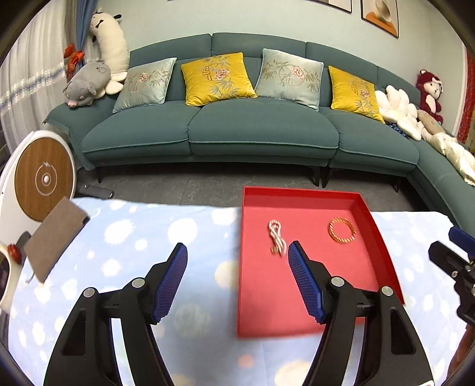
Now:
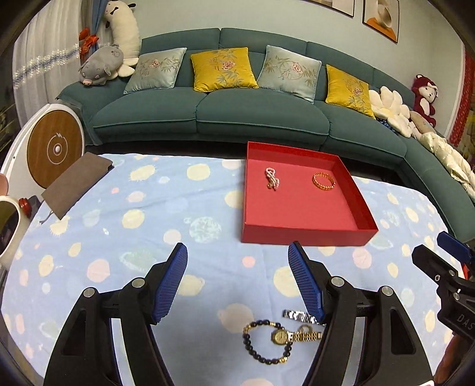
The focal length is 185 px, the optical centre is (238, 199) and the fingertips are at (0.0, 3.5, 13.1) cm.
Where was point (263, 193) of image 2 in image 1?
[266, 261]
